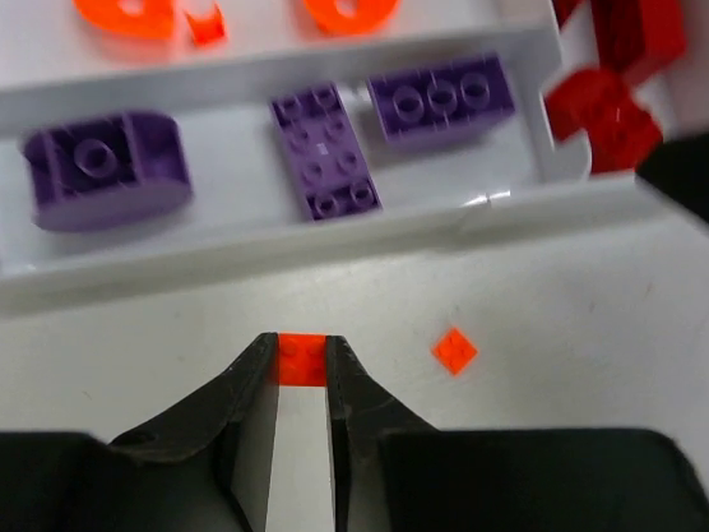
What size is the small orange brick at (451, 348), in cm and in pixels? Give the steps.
True size ≈ 1.8 cm
Opposite edges: (441, 338), (467, 364)
Apparent size = √((467 - 441)² + (364 - 338)²) = 37 px
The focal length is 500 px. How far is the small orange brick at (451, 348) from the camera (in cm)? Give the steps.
Distance from the camera = focal length · true size / apparent size = 500 · 1.8 / 37 = 24.3 cm
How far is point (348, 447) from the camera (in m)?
0.070
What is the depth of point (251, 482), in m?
0.090
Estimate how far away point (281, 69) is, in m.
0.213
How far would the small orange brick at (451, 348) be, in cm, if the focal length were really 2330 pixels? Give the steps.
Distance from the camera = focal length · true size / apparent size = 2330 · 1.8 / 37 = 113.4 cm
